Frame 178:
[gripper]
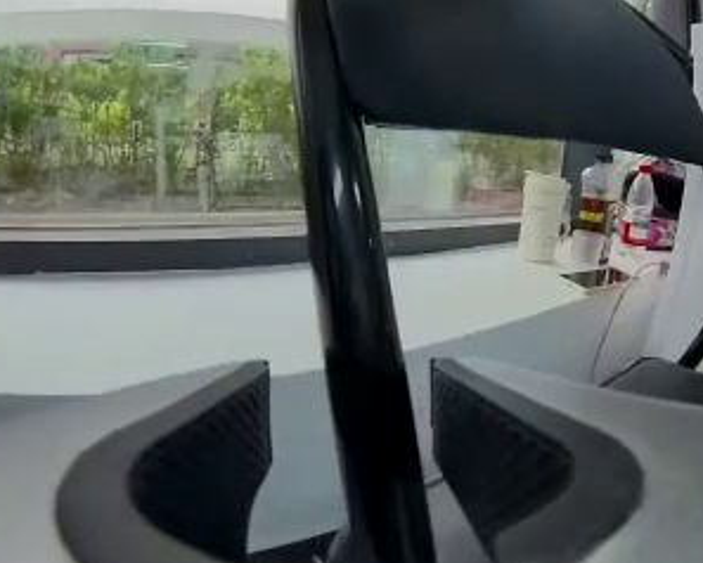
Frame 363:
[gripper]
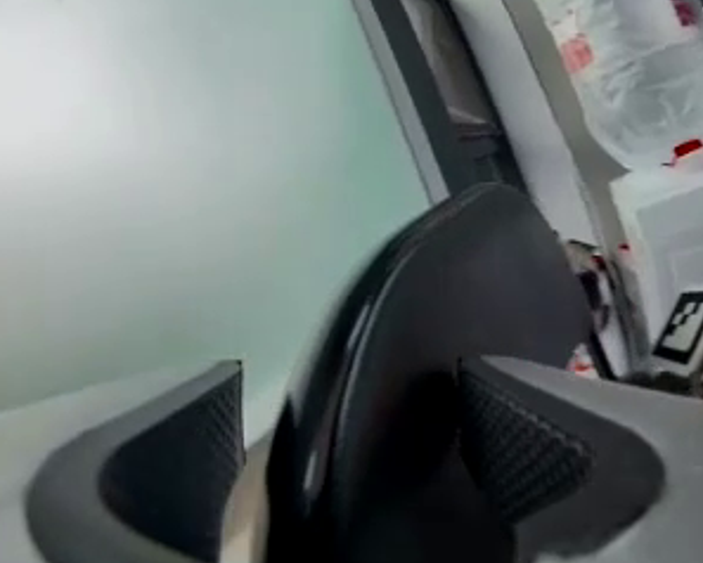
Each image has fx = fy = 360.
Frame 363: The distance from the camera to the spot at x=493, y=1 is 129 centimetres.
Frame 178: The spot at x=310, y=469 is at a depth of 32 centimetres.
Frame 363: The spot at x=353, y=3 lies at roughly 79 centimetres from the camera.
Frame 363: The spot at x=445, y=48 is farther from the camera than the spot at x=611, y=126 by 96 centimetres.
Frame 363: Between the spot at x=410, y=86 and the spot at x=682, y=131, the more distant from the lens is the spot at x=410, y=86.
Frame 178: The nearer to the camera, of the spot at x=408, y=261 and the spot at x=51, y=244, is the spot at x=51, y=244.
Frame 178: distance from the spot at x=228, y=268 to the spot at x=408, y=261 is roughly 32 centimetres
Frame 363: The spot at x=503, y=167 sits 159 centimetres from the camera.
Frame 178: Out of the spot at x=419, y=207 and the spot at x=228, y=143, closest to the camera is the spot at x=228, y=143.
